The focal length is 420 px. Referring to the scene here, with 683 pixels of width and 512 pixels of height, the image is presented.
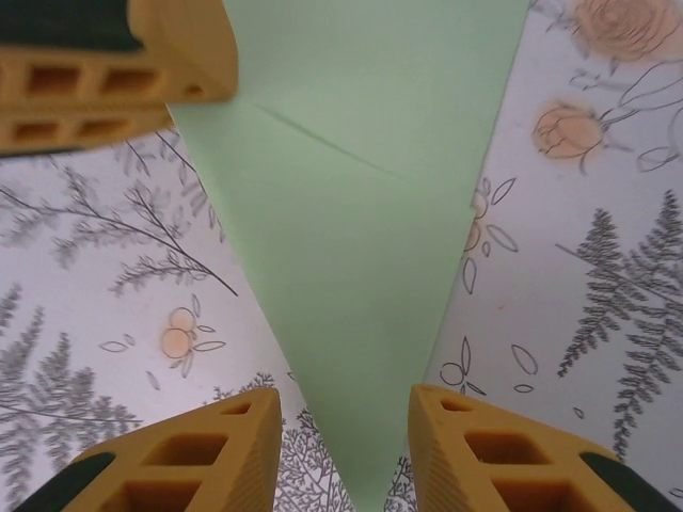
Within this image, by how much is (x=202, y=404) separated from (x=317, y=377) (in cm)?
3.8

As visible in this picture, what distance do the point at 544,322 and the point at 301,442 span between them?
3.15 inches

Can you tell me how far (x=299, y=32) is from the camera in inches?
5.50

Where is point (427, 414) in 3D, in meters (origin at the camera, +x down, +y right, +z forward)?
(0.029, 0.016, 0.078)

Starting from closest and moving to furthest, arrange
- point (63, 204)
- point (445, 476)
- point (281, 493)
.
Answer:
point (445, 476) → point (281, 493) → point (63, 204)

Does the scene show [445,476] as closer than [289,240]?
Yes

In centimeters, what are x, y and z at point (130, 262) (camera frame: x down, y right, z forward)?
(0.3, -7.1, 14.0)

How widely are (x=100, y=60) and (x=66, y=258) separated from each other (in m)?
0.103

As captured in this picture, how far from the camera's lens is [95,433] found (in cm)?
13.6

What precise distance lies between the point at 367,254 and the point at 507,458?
2.74 inches

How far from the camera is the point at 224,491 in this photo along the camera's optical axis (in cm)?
5.6

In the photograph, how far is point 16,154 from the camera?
0.278 feet

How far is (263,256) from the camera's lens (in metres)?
0.134

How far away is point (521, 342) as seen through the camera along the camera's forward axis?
0.397 ft

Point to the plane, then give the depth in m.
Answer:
(363, 181), 0.132 m

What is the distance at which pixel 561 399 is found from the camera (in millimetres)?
118

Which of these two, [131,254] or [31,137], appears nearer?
[31,137]

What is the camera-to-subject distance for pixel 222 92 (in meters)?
0.093
